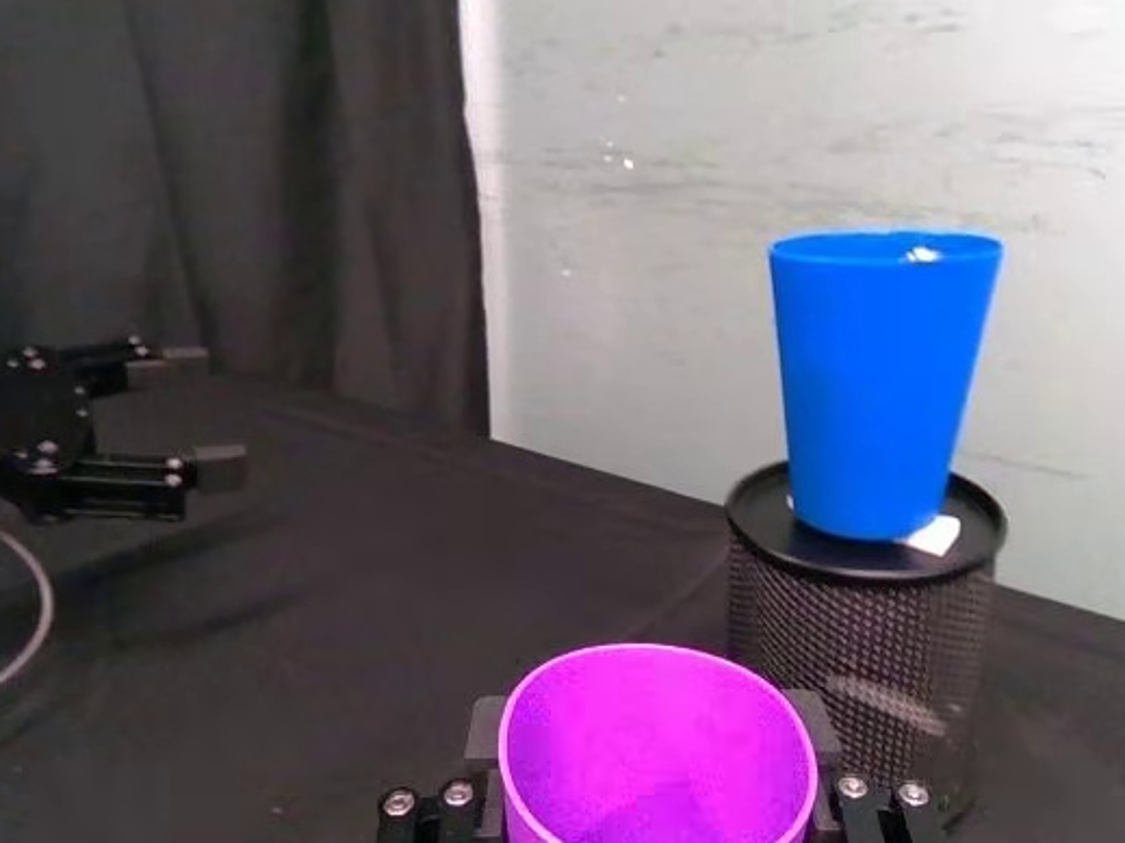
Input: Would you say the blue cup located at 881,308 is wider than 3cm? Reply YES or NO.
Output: YES
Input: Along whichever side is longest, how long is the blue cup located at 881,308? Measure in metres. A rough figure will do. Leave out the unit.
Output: 0.10
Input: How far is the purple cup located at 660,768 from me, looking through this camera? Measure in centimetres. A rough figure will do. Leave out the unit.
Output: 17
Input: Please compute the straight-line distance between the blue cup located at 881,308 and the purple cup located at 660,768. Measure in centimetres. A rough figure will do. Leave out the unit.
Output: 12
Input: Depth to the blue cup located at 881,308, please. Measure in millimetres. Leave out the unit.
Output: 215
